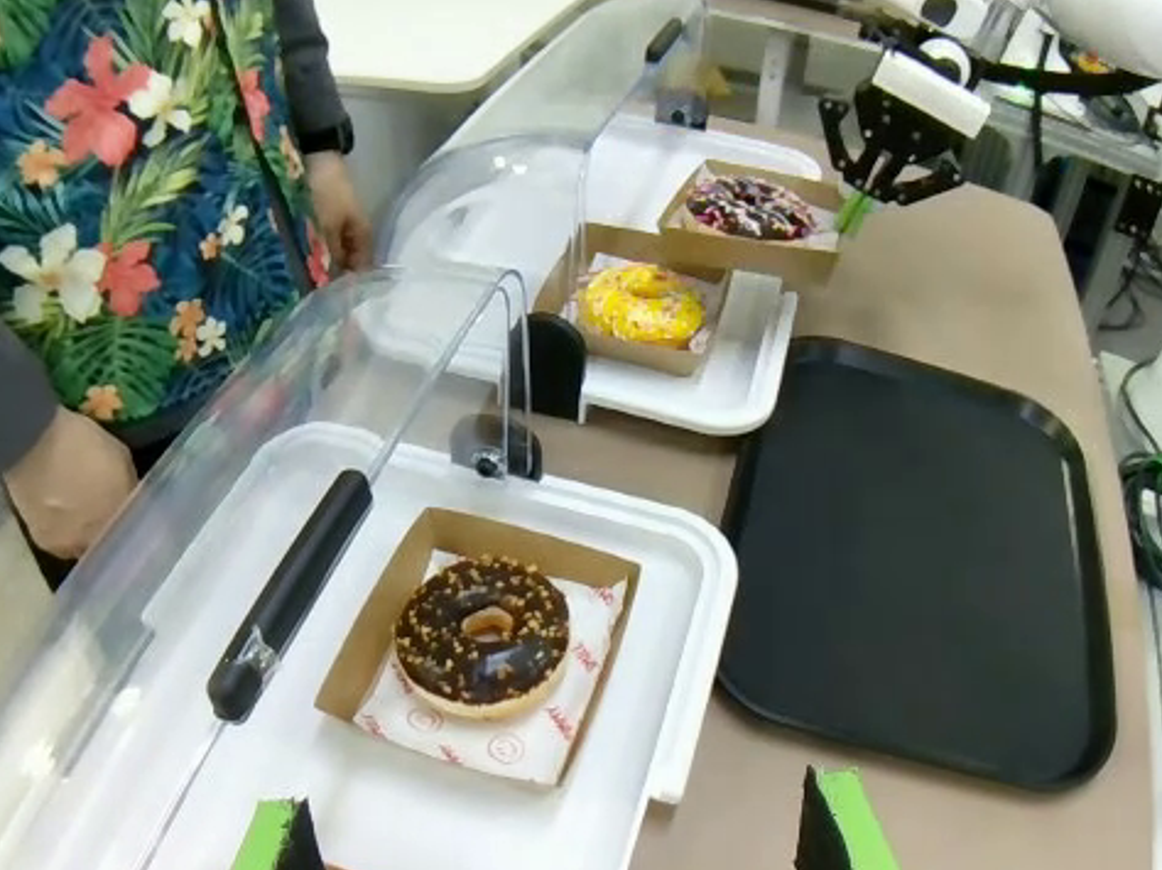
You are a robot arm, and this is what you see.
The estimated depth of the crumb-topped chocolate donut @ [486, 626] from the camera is 47.1 cm.
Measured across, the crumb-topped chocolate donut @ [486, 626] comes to 9.1 cm.
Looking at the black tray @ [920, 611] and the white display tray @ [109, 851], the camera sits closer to the white display tray.
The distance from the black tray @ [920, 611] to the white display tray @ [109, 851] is 48.4 cm.
